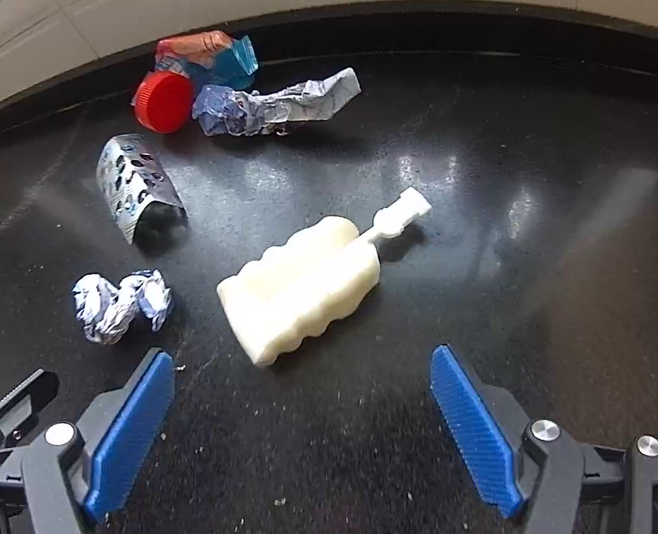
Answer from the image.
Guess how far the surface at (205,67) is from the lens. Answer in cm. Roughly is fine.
27 cm
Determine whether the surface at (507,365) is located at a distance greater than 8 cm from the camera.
yes
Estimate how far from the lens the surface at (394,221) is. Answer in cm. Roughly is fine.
20 cm
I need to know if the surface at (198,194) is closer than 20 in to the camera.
yes
